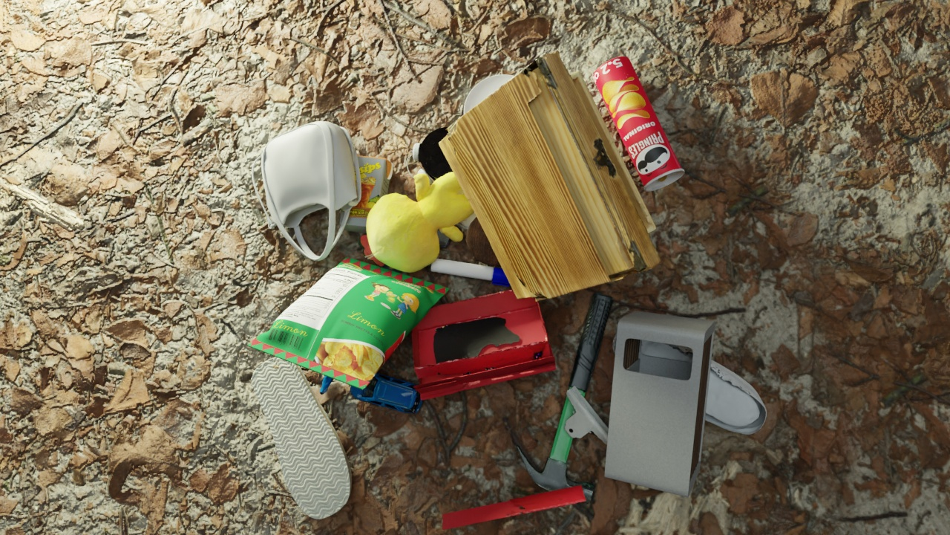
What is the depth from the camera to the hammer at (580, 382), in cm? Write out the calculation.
Edges: (596, 293), (556, 489)
True size parallel to the image plane ≈ 31.7 cm
Size in pixels = sqrt((596 - 556)^2 + (489 - 293)^2) = 200 px
Focal length ≈ 680 px
Distance from the camera = focal length * true size / size in pixels = 680 * 31.7 / 200 = 107.8 cm
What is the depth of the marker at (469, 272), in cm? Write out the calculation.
Edges: (429, 265), (509, 282)
True size parallel to the image plane ≈ 13.5 cm
Size in pixels = sqrt((509 - 429)^2 + (282 - 265)^2) = 82 px
Distance from the camera = focal length * true size / size in pixels = 680 * 13.5 / 82 = 112.0 cm
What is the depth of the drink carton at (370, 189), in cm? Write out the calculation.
Edges: (376, 157), (362, 232)
True size parallel to the image plane ≈ 13.1 cm
Size in pixels = sqrt((376 - 362)^2 + (232 - 157)^2) = 76 px
Distance from the camera = focal length * true size / size in pixels = 680 * 13.1 / 76 = 117.2 cm
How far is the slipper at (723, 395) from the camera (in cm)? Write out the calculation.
Edges: (640, 342), (763, 425)
True size parallel to the image plane ≈ 22.7 cm
Size in pixels = sqrt((763 - 640)^2 + (425 - 342)^2) = 148 px
Distance from the camera = focal length * true size / size in pixels = 680 * 22.7 / 148 = 104.3 cm
